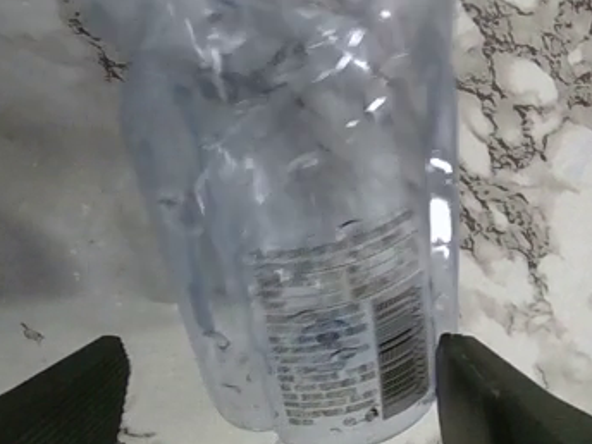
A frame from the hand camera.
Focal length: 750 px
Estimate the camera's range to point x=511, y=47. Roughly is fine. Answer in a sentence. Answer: Its depth is about 19 centimeters.
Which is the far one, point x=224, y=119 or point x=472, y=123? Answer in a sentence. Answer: Point x=472, y=123 sits farther back.
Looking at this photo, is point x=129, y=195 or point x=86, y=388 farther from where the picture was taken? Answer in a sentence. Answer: It's point x=129, y=195.
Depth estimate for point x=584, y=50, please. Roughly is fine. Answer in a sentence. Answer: That's 20 centimeters.
